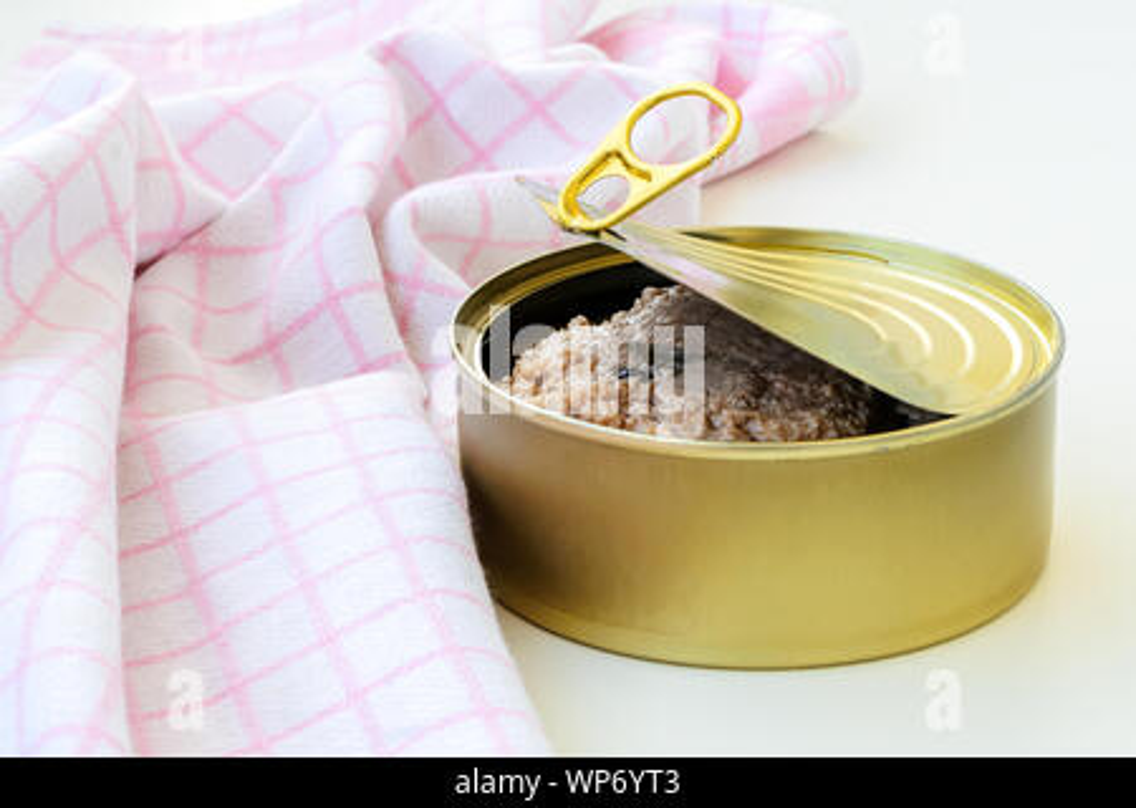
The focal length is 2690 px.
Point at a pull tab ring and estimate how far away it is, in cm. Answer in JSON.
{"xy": [639, 170], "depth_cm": 37.3}
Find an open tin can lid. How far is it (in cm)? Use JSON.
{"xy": [824, 286], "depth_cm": 38.0}
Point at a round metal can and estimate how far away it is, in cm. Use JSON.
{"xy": [756, 501], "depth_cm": 34.1}
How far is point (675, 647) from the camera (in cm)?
35.3
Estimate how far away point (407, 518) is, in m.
0.36
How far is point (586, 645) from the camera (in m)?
0.36
